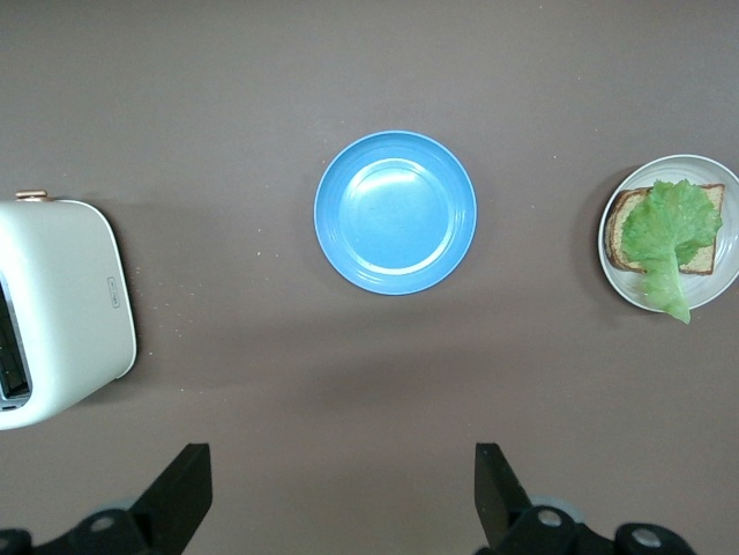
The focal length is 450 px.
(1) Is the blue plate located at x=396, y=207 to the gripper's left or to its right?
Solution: Right, I think.
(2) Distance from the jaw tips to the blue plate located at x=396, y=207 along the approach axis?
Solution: That'd be 41.1 centimeters.
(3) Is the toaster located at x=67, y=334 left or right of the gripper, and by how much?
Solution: That's 29.9 centimeters to the left.
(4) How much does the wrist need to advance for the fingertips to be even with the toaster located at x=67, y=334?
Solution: 28.3 centimeters in the pointing direction.
